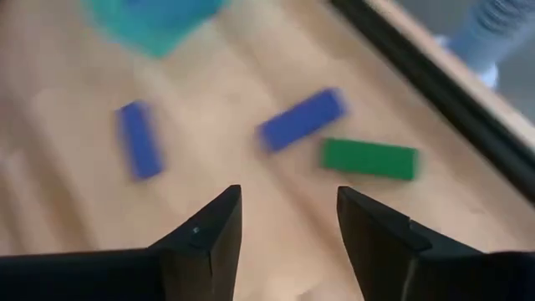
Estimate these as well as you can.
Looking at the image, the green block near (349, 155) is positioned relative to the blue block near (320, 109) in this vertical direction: down.
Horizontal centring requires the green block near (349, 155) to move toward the left.
